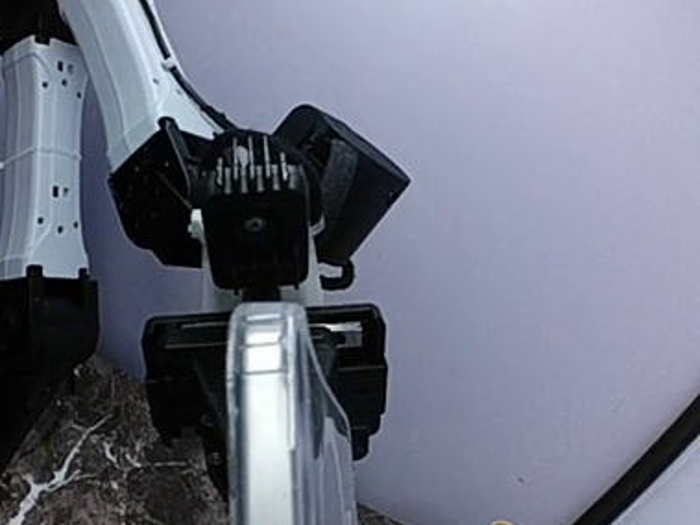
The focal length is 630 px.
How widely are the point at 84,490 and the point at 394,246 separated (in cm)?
40.0

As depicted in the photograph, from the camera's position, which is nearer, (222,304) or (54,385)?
(222,304)

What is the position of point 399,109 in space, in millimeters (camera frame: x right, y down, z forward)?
(52, -155, 635)

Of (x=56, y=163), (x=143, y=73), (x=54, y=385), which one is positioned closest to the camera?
(x=143, y=73)

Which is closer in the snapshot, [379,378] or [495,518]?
[379,378]

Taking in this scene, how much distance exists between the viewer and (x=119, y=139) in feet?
1.186

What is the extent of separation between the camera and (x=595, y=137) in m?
0.662

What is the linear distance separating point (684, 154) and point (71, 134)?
654 millimetres

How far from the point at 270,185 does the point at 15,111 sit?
0.351 m

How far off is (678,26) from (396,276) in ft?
1.436

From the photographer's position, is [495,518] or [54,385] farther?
[495,518]

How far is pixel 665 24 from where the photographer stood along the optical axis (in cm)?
62.3

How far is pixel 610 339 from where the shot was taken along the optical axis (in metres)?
0.749

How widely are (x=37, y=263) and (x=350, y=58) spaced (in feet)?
1.188

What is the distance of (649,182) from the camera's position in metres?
0.685

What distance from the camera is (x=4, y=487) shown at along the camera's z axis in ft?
1.379

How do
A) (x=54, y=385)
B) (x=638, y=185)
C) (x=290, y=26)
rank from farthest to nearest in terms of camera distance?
(x=638, y=185)
(x=290, y=26)
(x=54, y=385)

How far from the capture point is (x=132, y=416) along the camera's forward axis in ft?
1.962

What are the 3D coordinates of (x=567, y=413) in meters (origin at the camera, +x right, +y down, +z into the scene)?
(0.288, 0.193, 0.782)

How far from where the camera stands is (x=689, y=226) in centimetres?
70.8

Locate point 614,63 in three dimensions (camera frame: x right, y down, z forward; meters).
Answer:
(0.293, -0.217, 0.635)

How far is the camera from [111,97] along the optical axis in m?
0.374

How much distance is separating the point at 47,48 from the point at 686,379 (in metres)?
0.849
